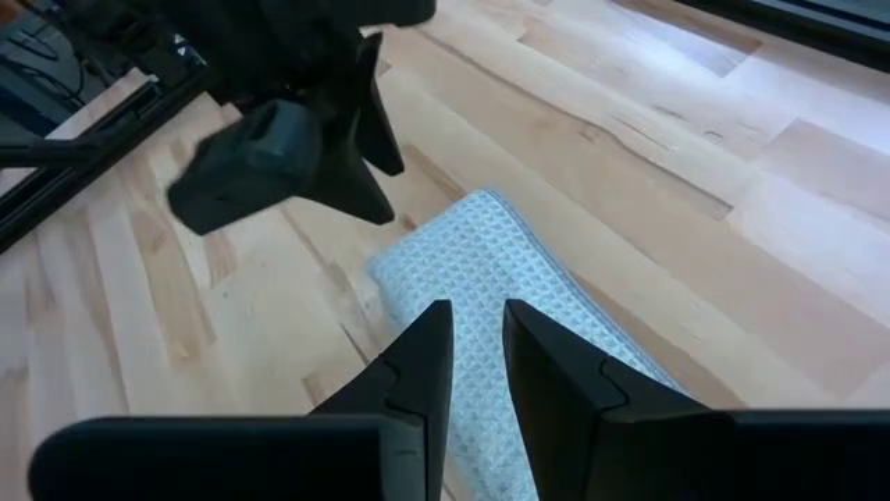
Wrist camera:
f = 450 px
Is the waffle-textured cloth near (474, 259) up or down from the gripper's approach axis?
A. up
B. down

B

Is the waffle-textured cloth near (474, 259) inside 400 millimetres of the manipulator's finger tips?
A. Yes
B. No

A

